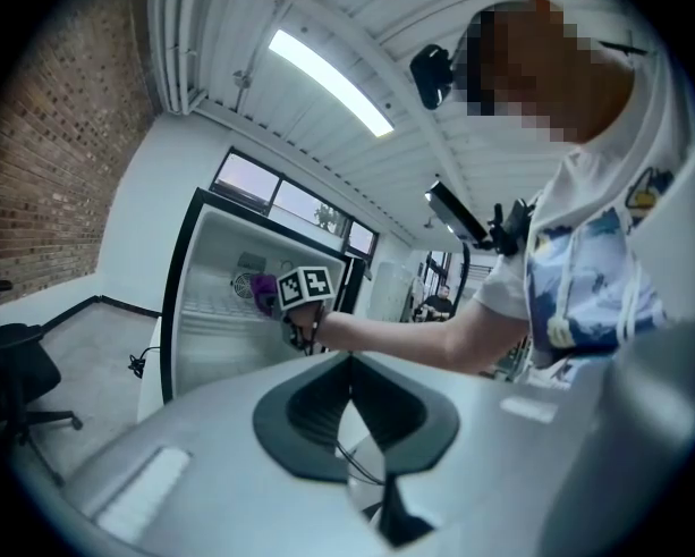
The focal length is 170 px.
what's the real distance the point at (197, 371) to the point at (303, 297)
Tell me briefly.

Just about 0.41 meters.

what's the real distance the point at (420, 285) to the point at (435, 271)
Tell me briefly.

Just about 0.72 meters.

what's the real distance the point at (222, 194) to the point at (361, 272)
Tell me briefly.

Just about 2.45 meters.

How far from the camera would you say the point at (361, 272) is? Answer in a sentence.

That's 0.44 meters.

Find out if the point at (420, 285) is farther than 2 meters from the camera
Write 1 for yes and 0 for no.

1

distance camera the point at (197, 371)
Tell me briefly.

Roughly 0.35 meters.

distance camera the point at (222, 194)
Answer in a sentence.

Its depth is about 1.84 meters.

Guess how far the point at (303, 297) is from the lens. Tell me briefly.

0.29 meters.

